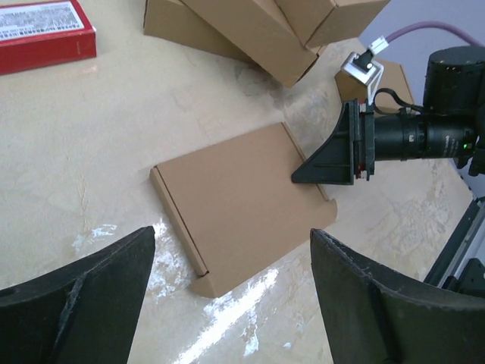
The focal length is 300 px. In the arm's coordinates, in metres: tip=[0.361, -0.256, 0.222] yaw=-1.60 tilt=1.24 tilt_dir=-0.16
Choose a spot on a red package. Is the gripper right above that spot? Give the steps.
Red package: at (42, 31)
Going straight down, the gripper lands at: (168, 270)
Gap right in the image ≈ -0.164 m
Gap up in the image ≈ 0.236 m
Image right, in the arm's axes = (cos(yaw), sin(yaw)) = (cos(-1.60), sin(-1.60)) = (-0.029, -1.000)
Image up, in the arm's axes = (-sin(yaw), cos(yaw)) = (1.000, -0.029)
Move = gap right × image right + gap up × image up = -0.164 × (-0.029, -1.000) + 0.236 × (1.000, -0.029) = (0.241, 0.157) m
New position = tip + move = (0.361, -0.256) + (0.241, 0.157) = (0.602, -0.099) m
Distance to move = √(0.241² + 0.157²) = 0.288 m
Lined up (within 0.02 m)? 0.288 ≥ 0.02, so no
